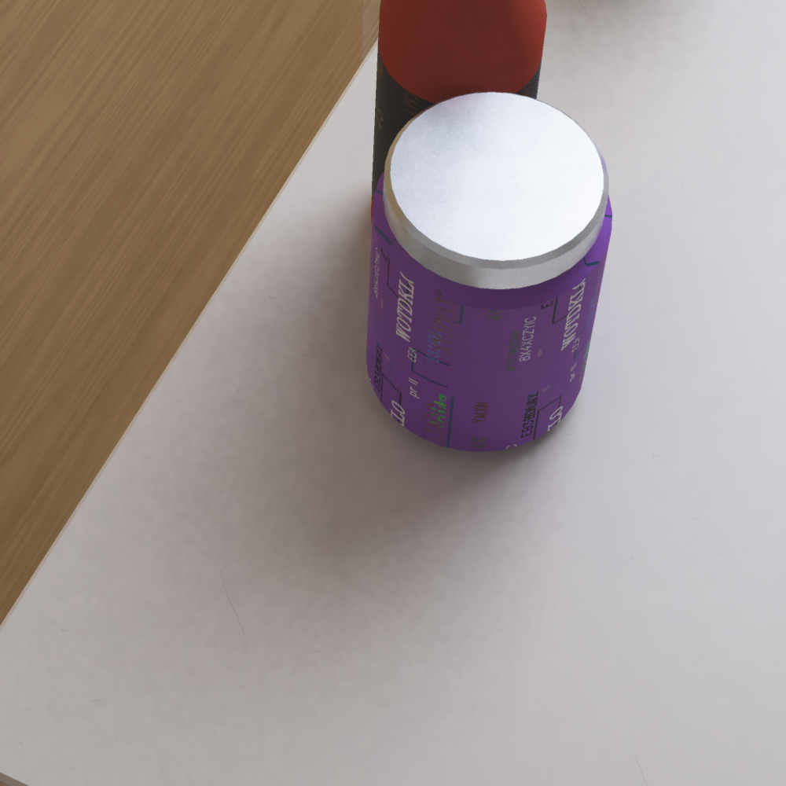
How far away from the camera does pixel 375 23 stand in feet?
6.711

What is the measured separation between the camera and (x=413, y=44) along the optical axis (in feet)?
2.516

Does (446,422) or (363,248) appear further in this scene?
(363,248)

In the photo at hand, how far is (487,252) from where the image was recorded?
728 mm

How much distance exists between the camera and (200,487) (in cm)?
80.9

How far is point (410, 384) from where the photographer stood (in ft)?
2.604

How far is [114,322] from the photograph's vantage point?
163.6 centimetres

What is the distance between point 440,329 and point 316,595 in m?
0.105

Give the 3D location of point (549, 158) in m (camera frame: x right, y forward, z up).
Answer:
(0.051, 0.750, 0.077)

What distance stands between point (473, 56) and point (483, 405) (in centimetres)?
12.0

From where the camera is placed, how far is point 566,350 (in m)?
0.780

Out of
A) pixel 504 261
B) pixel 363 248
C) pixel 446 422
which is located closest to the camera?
pixel 504 261

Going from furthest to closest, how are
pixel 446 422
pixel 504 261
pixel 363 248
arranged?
pixel 363 248
pixel 446 422
pixel 504 261

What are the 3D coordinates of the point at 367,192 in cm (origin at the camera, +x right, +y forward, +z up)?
(-1.0, 88.4, 7.8)

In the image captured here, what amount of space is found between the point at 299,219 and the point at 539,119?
0.147 metres

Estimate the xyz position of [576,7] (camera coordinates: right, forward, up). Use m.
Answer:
(0.076, 0.940, 0.159)

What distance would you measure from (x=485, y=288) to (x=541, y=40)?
98 millimetres

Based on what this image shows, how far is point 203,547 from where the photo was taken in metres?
0.796

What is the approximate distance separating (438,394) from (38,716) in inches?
6.86

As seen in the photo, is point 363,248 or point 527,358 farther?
point 363,248

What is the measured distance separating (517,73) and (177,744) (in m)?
0.254

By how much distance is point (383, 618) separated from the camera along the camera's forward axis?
783mm

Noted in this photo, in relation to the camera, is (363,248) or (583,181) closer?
(583,181)
